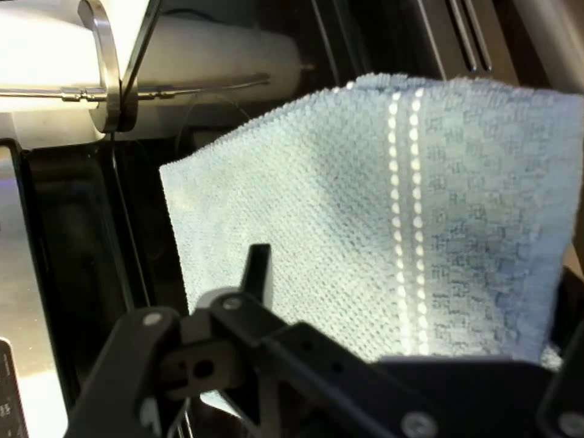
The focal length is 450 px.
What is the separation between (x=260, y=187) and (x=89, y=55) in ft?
1.33

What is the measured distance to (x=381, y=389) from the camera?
77 millimetres

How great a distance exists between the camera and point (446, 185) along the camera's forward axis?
0.532ft

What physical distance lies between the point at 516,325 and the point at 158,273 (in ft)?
1.73

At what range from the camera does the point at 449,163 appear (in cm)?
16.1

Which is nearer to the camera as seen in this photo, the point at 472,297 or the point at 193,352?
the point at 193,352

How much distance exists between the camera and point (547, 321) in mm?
135

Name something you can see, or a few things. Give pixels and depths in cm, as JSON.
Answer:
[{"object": "towel", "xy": [310, 200], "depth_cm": 22.1}]

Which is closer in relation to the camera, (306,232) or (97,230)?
(306,232)

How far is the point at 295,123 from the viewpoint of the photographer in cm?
21.0

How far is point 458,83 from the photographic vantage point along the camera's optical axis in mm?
162

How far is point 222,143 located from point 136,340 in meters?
0.19

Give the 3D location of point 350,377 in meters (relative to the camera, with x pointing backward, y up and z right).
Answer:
(-0.083, -0.030, 0.011)

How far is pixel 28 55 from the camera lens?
520 mm

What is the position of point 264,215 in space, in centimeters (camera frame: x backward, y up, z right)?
(-26.6, 0.2, -1.6)

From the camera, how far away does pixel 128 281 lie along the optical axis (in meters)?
0.66

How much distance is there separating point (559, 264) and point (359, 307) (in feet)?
0.30

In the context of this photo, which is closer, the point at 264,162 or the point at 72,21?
the point at 264,162
